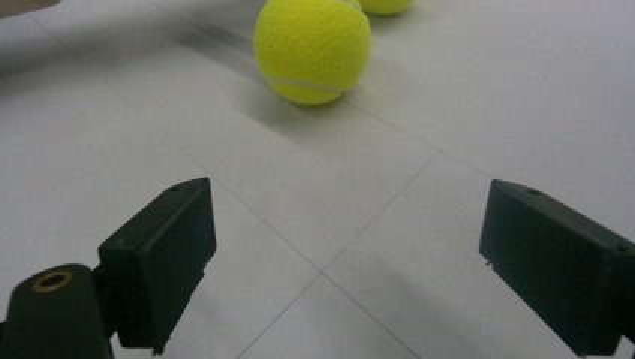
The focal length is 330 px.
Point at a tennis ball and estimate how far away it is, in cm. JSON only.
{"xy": [312, 33], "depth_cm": 15.9}
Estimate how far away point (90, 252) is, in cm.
14.7
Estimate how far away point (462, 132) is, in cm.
18.3
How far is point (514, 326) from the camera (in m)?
0.117
